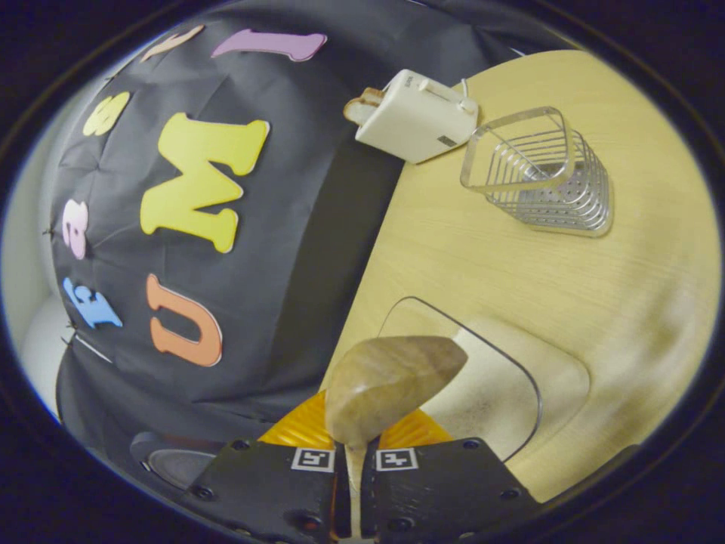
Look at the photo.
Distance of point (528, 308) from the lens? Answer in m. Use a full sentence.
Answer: The depth of point (528, 308) is 0.219 metres.
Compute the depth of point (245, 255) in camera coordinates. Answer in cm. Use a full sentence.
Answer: Point (245, 255) is at a depth of 54.8 centimetres.
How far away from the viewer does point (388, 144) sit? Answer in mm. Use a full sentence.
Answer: The camera is separated from point (388, 144) by 439 millimetres.
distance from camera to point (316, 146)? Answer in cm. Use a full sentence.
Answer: From where the picture was taken, point (316, 146) is about 48.1 centimetres away.
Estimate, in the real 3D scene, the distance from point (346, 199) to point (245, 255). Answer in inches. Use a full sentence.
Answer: The estimated distance from point (245, 255) to point (346, 199) is 11.1 inches.
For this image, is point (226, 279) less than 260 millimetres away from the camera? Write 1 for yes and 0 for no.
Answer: 0
